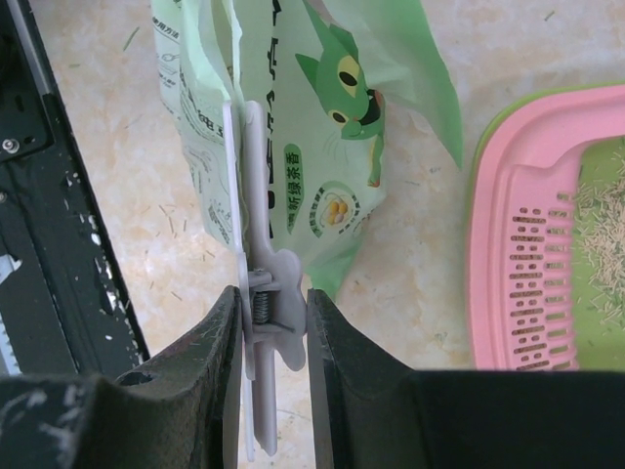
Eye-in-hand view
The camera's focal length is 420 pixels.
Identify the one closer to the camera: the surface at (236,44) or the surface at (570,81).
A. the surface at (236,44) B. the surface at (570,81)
A.
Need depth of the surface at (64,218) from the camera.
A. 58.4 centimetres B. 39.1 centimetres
B.
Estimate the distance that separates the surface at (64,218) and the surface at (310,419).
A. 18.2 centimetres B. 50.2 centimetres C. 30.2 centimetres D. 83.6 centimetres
C.
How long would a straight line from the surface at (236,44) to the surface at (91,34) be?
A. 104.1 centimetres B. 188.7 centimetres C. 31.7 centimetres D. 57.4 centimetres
C.
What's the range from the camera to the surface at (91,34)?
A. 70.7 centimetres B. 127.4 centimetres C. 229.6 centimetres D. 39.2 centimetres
D.
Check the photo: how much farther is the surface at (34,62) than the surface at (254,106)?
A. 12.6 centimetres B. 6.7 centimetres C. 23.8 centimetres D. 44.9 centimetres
C.
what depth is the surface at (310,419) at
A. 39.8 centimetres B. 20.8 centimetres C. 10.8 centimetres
A.
